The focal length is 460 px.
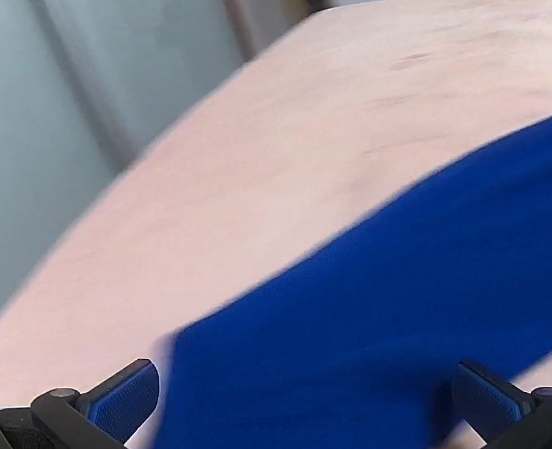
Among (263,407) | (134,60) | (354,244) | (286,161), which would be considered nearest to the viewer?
(263,407)

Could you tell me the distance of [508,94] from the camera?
0.332m

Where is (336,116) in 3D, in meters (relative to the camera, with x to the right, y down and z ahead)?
(0.050, -0.090, 0.372)

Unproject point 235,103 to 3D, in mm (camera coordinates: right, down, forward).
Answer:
(-43, -126, 462)

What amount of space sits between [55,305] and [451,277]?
24.8 cm

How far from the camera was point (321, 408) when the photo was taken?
15.9 centimetres

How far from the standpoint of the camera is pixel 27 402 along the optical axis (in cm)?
22.0

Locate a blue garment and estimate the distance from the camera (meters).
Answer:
(464, 275), 0.194 meters

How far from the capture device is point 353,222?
0.257 meters

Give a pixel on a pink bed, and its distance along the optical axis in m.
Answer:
[311, 122], 0.374 m

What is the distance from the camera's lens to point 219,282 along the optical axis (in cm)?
25.0

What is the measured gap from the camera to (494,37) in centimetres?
44.6

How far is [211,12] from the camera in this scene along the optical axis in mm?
1321

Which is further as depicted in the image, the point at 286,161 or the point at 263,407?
the point at 286,161

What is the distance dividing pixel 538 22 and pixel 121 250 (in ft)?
1.760

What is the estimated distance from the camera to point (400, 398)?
0.497 feet

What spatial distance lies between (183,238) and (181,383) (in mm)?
120

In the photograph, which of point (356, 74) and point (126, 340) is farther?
point (356, 74)

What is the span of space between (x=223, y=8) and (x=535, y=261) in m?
1.454
